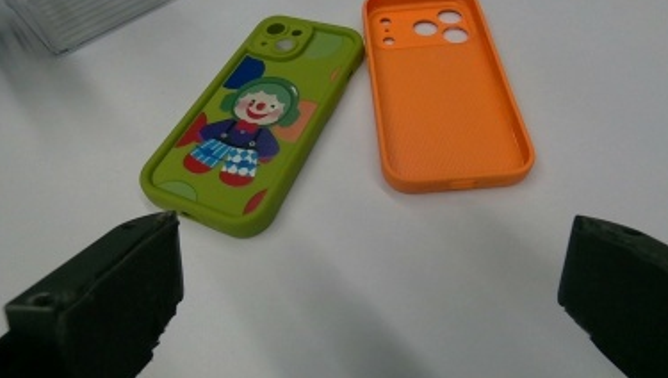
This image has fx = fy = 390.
Where in the image can you see an orange phone case?
(446, 88)
